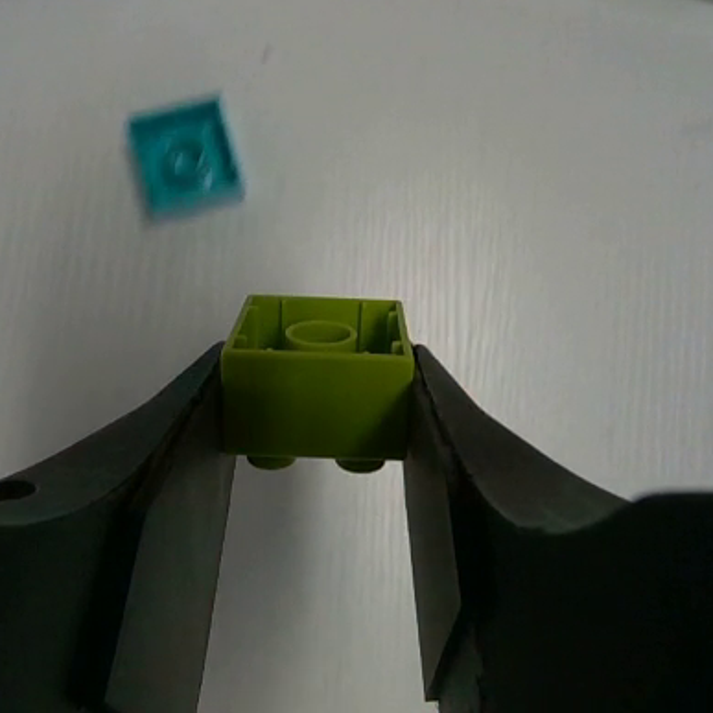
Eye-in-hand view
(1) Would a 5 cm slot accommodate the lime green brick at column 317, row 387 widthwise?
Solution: Yes
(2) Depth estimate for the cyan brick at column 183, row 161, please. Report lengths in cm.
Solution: About 23.9 cm from the camera.
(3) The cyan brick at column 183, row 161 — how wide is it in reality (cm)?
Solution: 3.3 cm or so.
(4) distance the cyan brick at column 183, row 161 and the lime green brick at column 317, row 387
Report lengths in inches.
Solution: That's roughly 5.5 in.
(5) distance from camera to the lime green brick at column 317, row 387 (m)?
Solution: Roughly 0.121 m.
